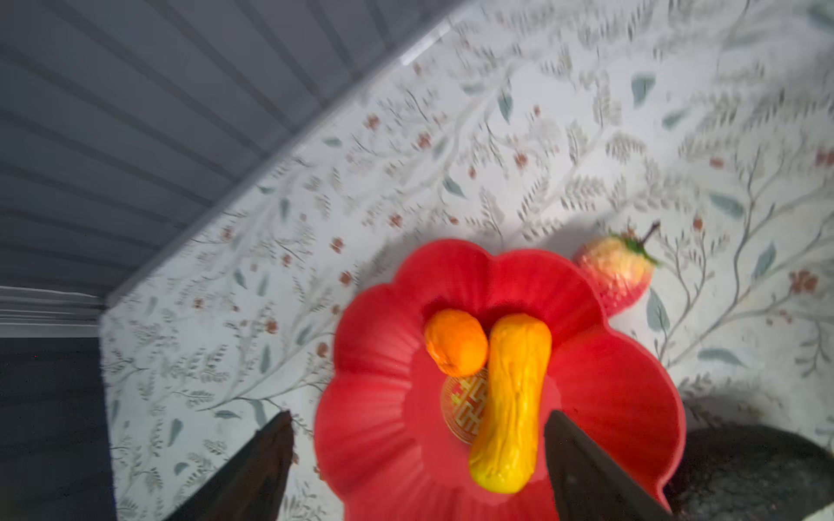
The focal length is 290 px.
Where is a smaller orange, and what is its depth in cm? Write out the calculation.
Pixel: (456, 339)
Endpoints: (432, 358), (481, 326)
Size in the image = √((481 − 432)² + (358 − 326)²) = 59 px
Real size ≈ 4.8 cm
Distance from the camera = focal length × real size ÷ size in the image = 290 × 4.8 ÷ 59 = 23.6 cm
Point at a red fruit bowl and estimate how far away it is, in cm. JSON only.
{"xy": [392, 456], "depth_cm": 25.3}
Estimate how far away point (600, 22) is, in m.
0.291
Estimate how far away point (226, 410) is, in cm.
33.5
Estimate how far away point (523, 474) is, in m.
0.200
